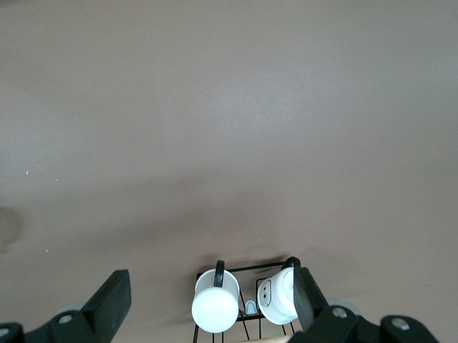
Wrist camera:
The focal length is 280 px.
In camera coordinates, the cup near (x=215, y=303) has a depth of 50.4 cm.
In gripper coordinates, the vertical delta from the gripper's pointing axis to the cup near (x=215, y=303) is 21.8 cm down.
